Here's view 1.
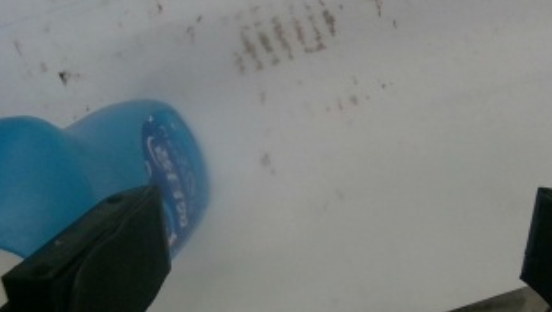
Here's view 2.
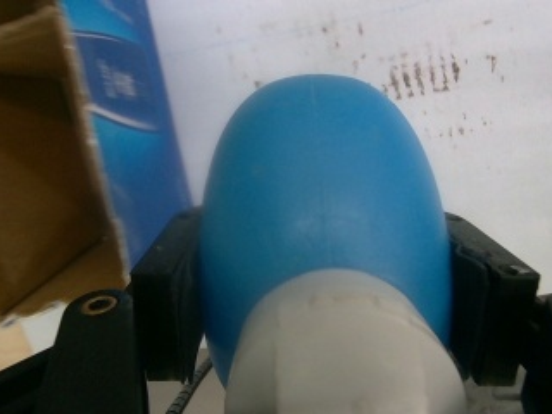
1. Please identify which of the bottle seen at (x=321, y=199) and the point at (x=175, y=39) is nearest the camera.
the bottle seen at (x=321, y=199)
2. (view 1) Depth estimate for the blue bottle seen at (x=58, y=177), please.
around 11.4 centimetres
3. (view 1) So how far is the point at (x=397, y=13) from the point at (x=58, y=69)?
around 22.9 centimetres
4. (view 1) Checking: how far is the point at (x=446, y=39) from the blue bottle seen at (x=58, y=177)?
around 24.8 centimetres
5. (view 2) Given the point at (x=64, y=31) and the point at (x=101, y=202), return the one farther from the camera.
the point at (x=101, y=202)
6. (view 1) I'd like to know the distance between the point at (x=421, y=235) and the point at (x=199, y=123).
around 18.4 centimetres
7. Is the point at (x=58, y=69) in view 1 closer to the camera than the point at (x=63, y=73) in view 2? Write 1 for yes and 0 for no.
1
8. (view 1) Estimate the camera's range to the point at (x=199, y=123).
around 27.7 centimetres
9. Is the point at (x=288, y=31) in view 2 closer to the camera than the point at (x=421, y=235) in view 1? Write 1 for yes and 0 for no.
0
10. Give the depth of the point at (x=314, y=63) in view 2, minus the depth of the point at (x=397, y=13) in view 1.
7.8 centimetres
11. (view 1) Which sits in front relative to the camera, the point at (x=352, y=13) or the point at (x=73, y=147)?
the point at (x=73, y=147)
